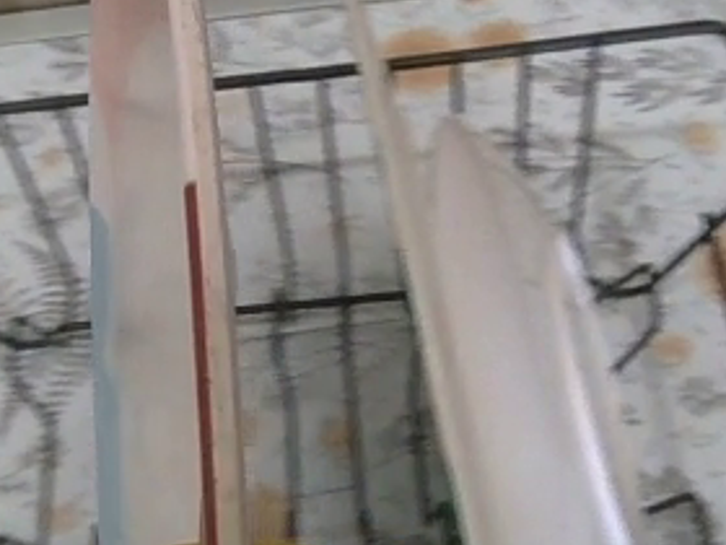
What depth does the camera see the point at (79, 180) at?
~492 mm.

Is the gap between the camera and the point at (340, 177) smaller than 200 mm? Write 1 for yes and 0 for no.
0

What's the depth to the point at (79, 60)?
~526 mm.

